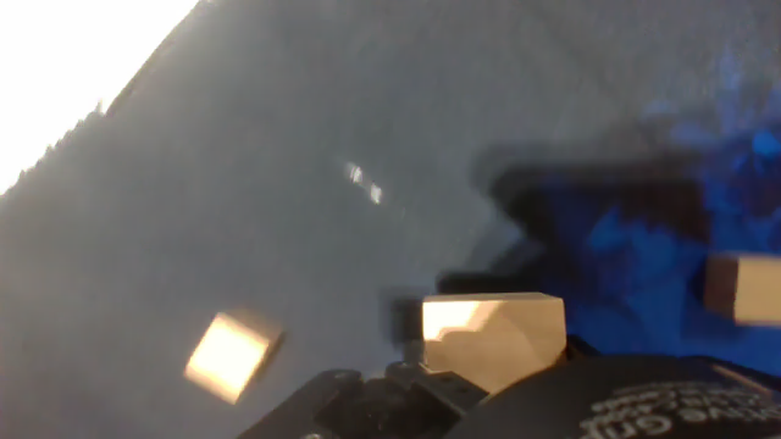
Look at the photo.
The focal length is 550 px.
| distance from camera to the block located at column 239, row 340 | 36 centimeters |
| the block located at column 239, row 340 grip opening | 4 centimeters |
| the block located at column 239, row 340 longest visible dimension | 6 centimeters |
